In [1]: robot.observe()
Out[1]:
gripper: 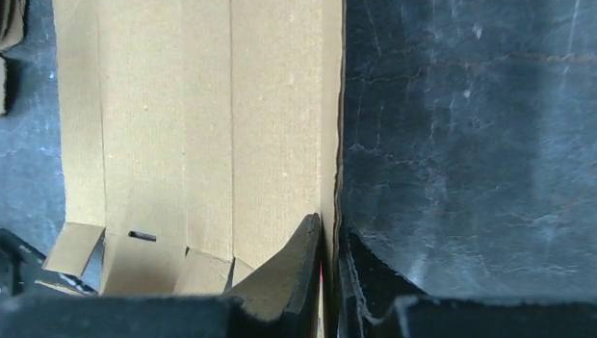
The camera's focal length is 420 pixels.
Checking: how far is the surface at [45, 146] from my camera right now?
0.374 m.
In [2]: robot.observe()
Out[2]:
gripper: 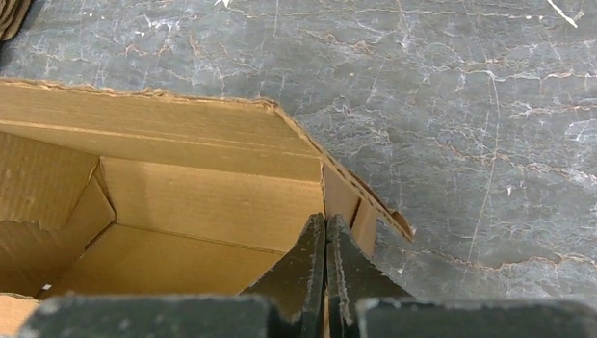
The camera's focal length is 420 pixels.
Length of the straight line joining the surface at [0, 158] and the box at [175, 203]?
0.090 m.
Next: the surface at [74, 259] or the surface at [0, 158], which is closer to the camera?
The surface at [0, 158].
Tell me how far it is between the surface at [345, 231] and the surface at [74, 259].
0.205 m.
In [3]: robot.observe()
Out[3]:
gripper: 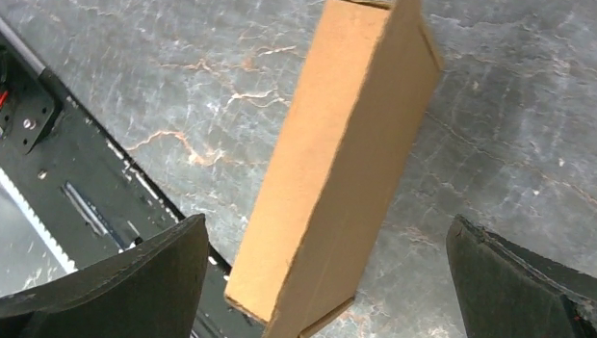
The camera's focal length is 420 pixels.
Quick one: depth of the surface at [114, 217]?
0.400 m.
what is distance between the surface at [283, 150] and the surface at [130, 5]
0.277 m.
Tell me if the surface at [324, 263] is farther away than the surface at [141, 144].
No.
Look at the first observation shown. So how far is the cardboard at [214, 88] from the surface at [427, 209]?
0.137 m.
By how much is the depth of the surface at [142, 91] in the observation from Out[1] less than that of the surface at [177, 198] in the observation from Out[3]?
0.091 m.
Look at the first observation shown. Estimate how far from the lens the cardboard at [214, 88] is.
0.241 m.
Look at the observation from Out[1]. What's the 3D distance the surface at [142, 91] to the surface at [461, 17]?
0.206 m.
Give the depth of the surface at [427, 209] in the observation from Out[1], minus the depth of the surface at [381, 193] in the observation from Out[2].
-0.070 m.
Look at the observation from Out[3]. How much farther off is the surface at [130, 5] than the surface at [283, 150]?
0.181 m.
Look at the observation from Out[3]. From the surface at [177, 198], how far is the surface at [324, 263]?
0.203 m.
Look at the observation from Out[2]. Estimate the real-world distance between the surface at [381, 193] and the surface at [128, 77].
0.216 m.
